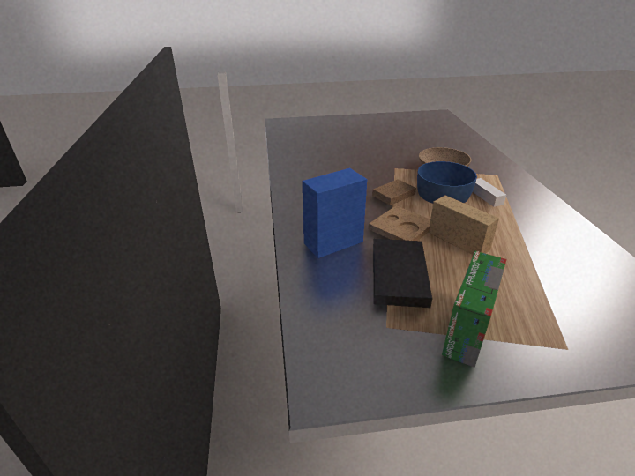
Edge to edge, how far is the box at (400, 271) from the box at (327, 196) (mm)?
24
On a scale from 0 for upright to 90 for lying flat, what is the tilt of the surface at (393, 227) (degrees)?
89
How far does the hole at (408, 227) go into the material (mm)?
6
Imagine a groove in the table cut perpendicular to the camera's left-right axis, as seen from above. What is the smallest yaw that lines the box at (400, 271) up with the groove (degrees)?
6
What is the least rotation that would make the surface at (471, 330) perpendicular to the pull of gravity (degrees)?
90
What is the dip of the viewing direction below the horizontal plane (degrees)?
34
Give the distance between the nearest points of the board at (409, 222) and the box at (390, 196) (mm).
23
